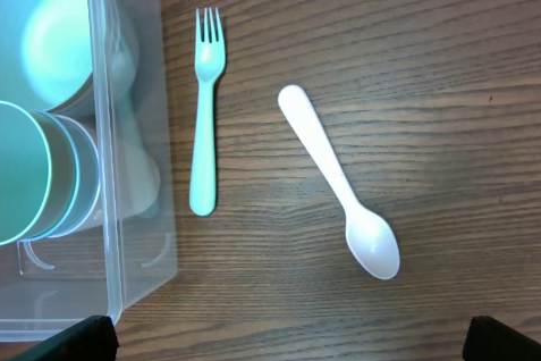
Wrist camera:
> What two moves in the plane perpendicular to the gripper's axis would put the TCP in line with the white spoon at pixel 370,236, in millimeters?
61 mm right / 61 mm down
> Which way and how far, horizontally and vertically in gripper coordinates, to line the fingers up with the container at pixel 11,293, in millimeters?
235 mm left / 129 mm down
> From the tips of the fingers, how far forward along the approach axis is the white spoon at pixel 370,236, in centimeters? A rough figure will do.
roughly 16 cm
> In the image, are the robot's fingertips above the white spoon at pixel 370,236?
no
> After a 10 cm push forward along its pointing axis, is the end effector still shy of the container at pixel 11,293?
yes
